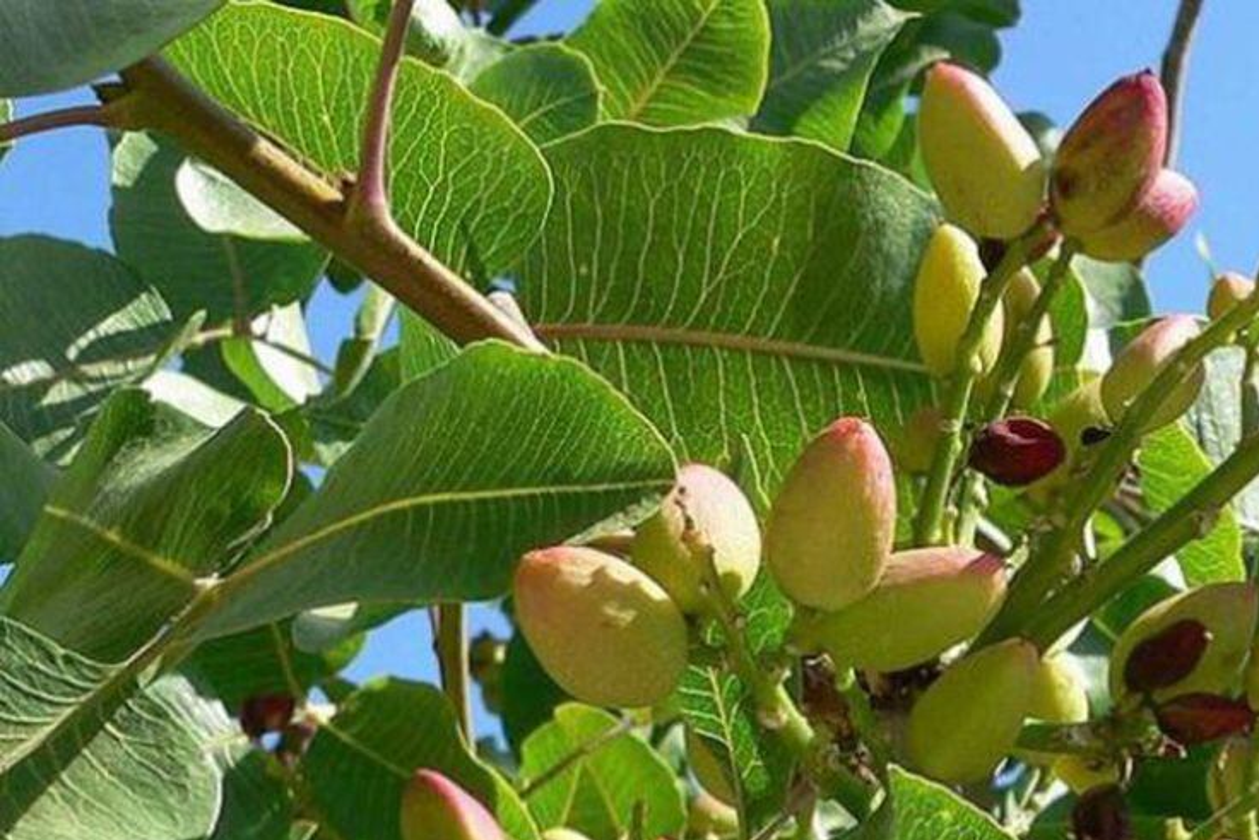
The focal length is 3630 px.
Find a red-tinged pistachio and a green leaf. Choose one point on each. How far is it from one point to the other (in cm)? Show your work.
Red-tinged pistachio: pixel (916, 609), depth ~ 39.8 cm
Green leaf: pixel (455, 488), depth ~ 40.0 cm
Offset across the image ~ 5.2 cm
Depth offset = 40.0 - 39.8 = 0.2 cm
Distance = sqrt(offset across the image**2 + depth offset**2) = sqrt(5.2**2 + 0.2**2) = 5.2 cm
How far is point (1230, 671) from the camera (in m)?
0.43
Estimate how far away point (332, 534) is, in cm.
39.9
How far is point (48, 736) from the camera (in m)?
0.41
